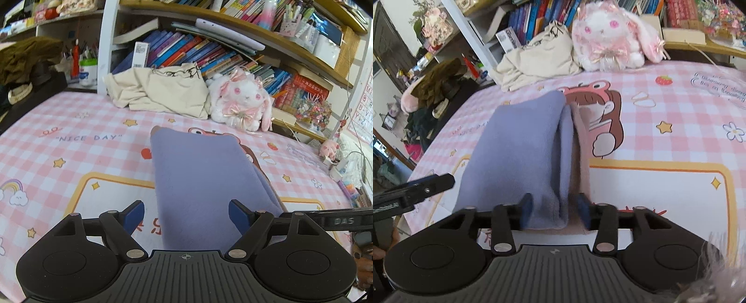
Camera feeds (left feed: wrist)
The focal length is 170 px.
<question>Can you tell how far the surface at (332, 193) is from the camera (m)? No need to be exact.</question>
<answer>0.37 m</answer>
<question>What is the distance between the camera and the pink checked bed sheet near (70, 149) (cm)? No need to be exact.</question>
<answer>29 cm</answer>
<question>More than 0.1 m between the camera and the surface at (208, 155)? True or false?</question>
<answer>True</answer>
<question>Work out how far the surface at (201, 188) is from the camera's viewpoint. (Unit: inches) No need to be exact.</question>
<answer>9 in</answer>
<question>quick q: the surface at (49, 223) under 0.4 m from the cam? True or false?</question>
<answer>True</answer>
